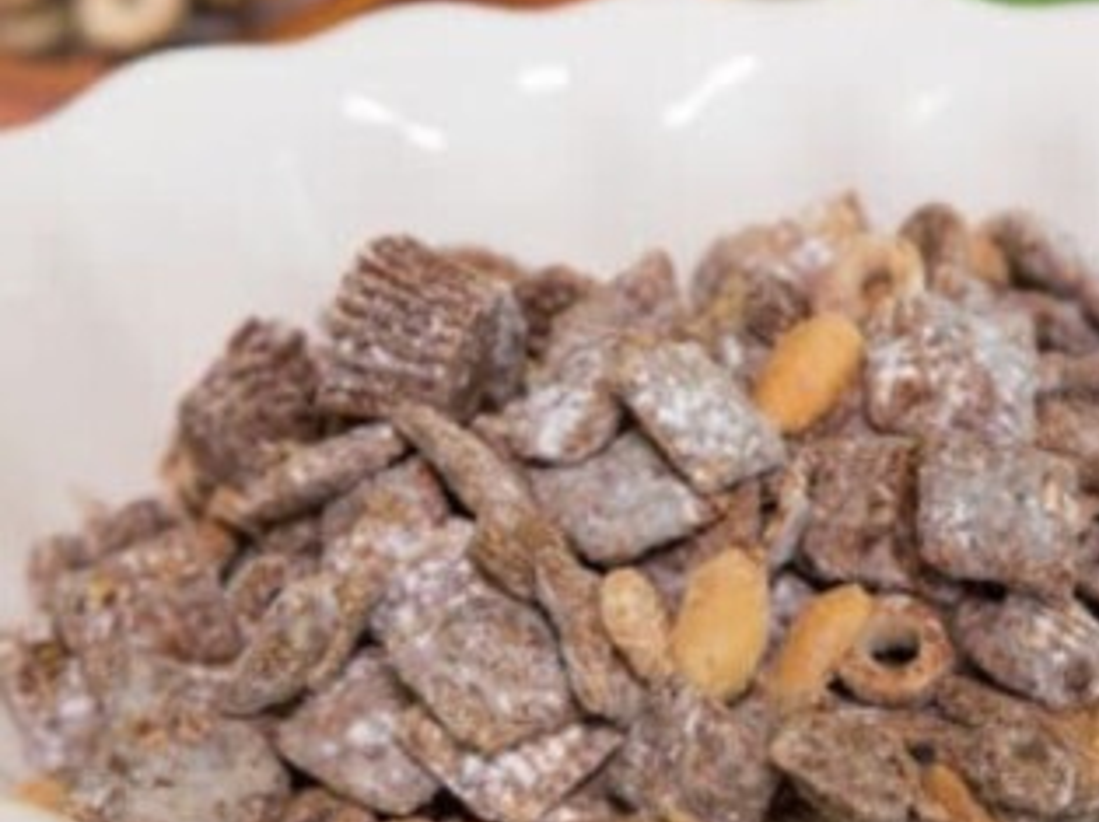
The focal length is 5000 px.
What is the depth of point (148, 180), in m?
0.633
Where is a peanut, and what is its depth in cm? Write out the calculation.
Position in the image: (722, 624)
Endpoints: (712, 694), (736, 550)
Apparent size = √((736 − 712)² + (694 − 550)²) = 146 px
True size ≈ 1.5 cm
Distance from the camera = focal length × true size ÷ apparent size = 5000 × 1.5 ÷ 146 = 51.4 cm
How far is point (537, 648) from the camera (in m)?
0.518
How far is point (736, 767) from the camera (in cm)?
50.1
